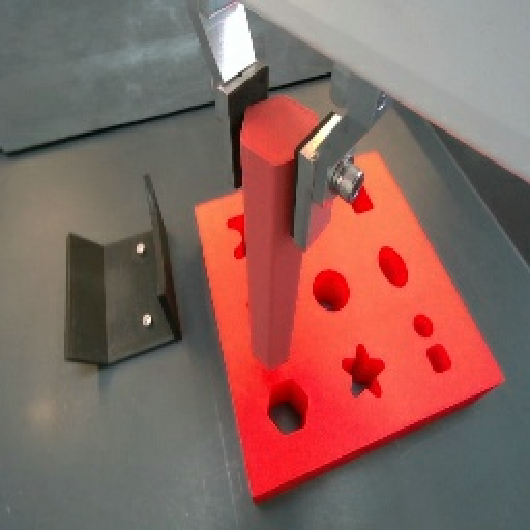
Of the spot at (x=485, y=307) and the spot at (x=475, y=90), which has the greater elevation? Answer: the spot at (x=475, y=90)
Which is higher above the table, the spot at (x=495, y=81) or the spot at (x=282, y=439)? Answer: the spot at (x=495, y=81)
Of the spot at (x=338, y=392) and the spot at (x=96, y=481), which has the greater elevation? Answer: the spot at (x=338, y=392)
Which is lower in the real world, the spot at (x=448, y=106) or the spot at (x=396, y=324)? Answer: the spot at (x=396, y=324)
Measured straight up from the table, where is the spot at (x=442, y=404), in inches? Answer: 1.9 in
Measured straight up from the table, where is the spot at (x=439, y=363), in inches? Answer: 1.3 in
